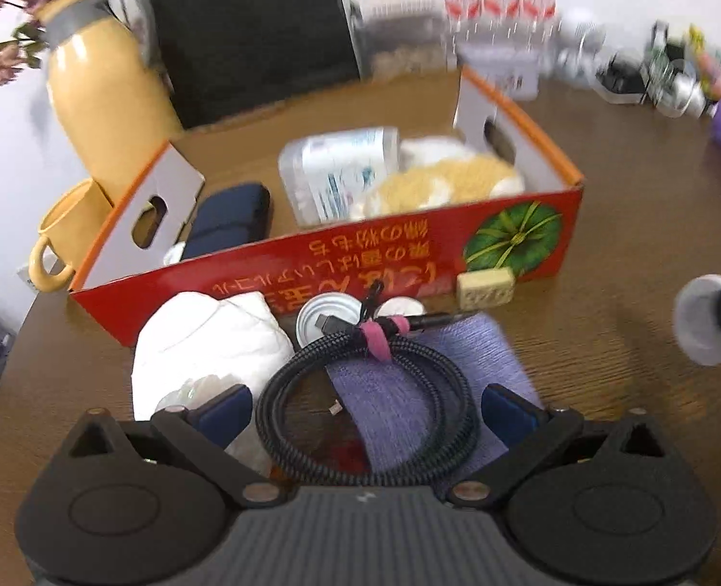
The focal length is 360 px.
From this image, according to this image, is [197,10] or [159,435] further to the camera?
[197,10]

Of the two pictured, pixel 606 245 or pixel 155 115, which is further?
pixel 155 115

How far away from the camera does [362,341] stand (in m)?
0.161

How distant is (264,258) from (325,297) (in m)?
0.042

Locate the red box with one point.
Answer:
[369,261]

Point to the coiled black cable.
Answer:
(369, 396)

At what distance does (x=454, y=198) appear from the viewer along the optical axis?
0.599ft

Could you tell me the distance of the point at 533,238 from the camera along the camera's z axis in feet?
0.590

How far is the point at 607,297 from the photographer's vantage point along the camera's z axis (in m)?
0.191

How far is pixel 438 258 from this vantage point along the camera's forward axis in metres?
0.188

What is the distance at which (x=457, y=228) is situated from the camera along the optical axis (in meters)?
0.172

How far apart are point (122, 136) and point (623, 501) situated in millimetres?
472

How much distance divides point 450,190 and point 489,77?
1.056 ft

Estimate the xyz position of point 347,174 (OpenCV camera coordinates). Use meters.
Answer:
(-0.009, -0.080, 0.233)

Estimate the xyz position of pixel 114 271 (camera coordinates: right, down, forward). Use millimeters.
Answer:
(-193, -18, 234)

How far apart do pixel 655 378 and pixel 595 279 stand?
0.079 m

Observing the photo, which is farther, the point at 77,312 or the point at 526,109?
the point at 526,109

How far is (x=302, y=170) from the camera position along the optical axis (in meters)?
0.235

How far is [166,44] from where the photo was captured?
0.353 metres
